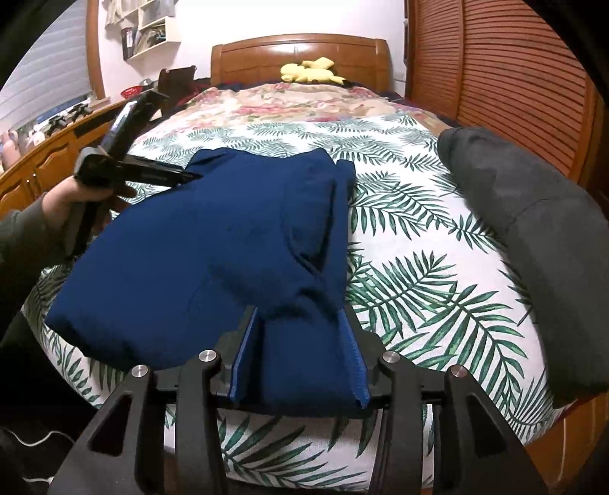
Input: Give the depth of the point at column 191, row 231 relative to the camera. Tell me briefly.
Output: The point at column 191, row 231 is at a depth of 16.1cm.
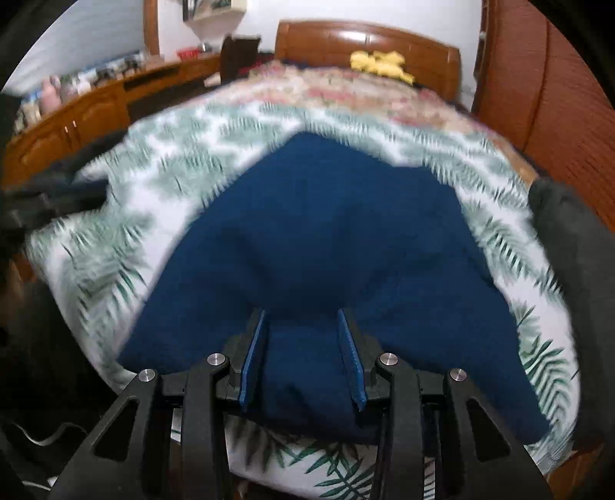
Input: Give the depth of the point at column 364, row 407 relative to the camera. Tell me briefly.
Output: The point at column 364, row 407 is at a depth of 6.2cm.
